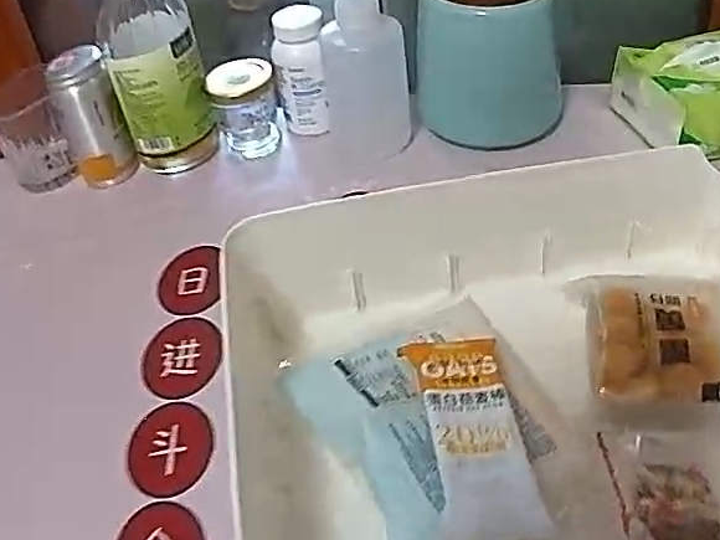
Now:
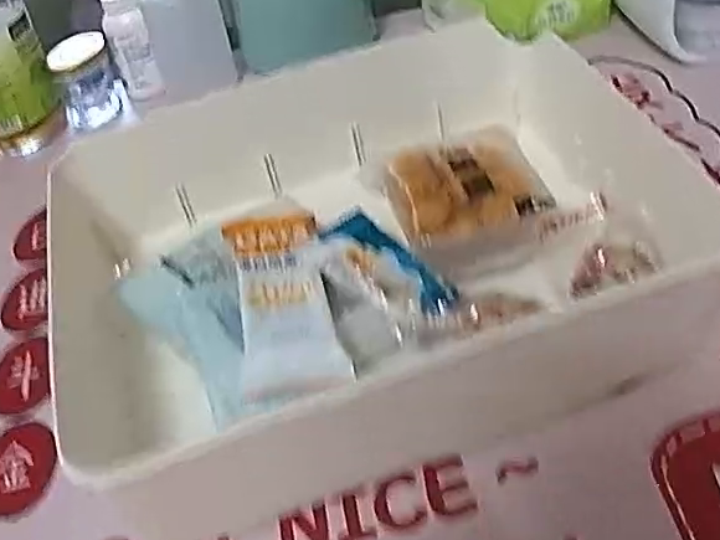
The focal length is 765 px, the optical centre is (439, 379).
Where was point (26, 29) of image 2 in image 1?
[189, 46]
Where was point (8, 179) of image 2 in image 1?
[150, 202]
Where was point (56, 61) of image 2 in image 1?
[217, 85]
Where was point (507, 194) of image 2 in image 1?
[702, 370]
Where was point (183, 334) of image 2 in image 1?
[356, 451]
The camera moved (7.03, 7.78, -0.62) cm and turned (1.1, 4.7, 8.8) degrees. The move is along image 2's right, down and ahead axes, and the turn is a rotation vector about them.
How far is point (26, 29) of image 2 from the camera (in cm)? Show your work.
Match in image 1: (189, 46)
Lens distortion: too large to triangulate
Depth by eye ≈ 50.9 cm
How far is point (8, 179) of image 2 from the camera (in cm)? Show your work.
Match in image 1: (150, 202)
Lens distortion: too large to triangulate
Depth by eye ≈ 55.4 cm
